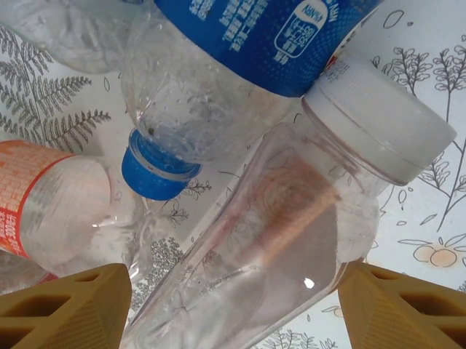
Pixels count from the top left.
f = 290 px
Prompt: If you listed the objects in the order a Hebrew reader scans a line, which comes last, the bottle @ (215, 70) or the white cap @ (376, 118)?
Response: the bottle

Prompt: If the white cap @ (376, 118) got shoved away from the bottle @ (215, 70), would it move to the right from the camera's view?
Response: yes

